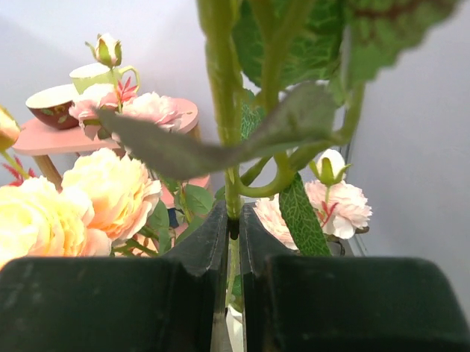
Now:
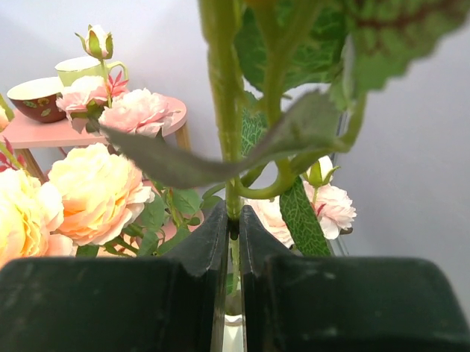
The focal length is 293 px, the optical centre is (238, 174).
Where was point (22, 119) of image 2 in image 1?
[40, 127]
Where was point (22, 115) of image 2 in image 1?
[41, 123]
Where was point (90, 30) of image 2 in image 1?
[100, 38]
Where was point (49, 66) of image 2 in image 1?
[63, 74]
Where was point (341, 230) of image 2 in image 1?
[356, 229]
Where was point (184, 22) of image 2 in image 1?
[193, 23]
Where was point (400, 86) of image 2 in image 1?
[416, 77]
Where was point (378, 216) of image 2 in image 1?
[396, 212]
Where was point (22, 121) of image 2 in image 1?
[41, 128]
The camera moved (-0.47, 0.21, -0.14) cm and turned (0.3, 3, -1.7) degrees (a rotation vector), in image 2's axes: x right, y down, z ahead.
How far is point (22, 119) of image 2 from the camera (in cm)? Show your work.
In image 1: (40, 127)
Lens distortion: small
Corrected for the turn = (40, 127) rotated by (-0.3, -3, 1.7) degrees = (19, 121)
Parallax in x = 19 - 22 = -3 px, too small to triangulate
Estimated depth ~ 59.6 cm
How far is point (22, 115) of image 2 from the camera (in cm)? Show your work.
In image 1: (41, 123)
Lens distortion: small
Corrected for the turn = (41, 123) rotated by (-0.3, -3, 1.7) degrees = (20, 116)
Parallax in x = 20 - 22 = -2 px, too small to triangulate
Estimated depth ~ 61.0 cm
